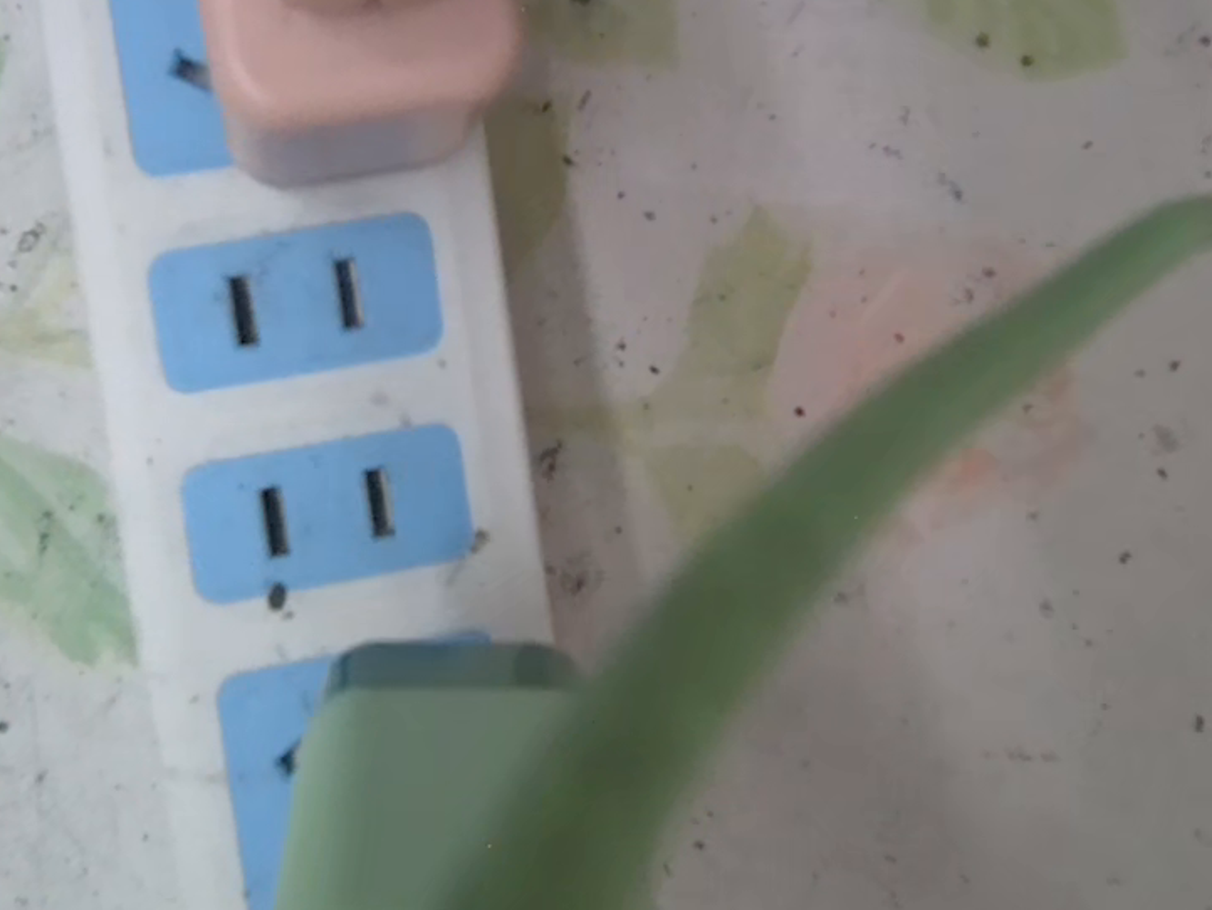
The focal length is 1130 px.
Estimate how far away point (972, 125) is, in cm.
17.2
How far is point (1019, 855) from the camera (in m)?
0.177
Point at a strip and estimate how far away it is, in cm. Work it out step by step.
Position in the image: (309, 403)
Edges: (95, 367), (508, 306)
Apparent size = √((508 − 95)² + (367 − 306)²) = 417 px
Actual size ≈ 5.0 cm
Distance from the camera = focal length × actual size ÷ apparent size = 1130 × 5.0 ÷ 417 = 13.5 cm
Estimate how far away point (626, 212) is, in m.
0.168
